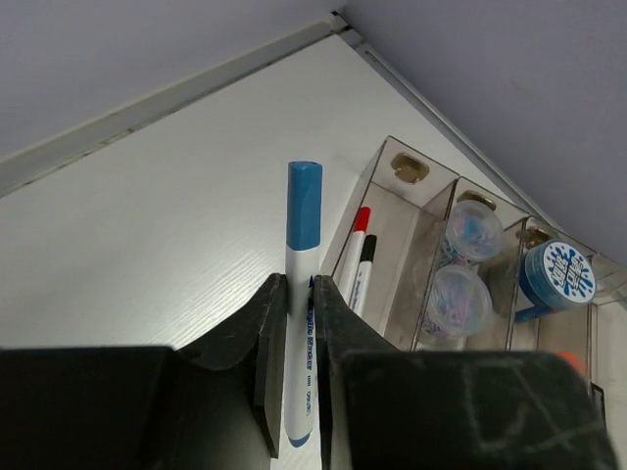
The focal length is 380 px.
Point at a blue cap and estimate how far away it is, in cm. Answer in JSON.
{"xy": [304, 173], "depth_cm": 13.1}
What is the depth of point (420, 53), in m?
0.506
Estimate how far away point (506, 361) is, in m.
0.033
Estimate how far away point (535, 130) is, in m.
0.464
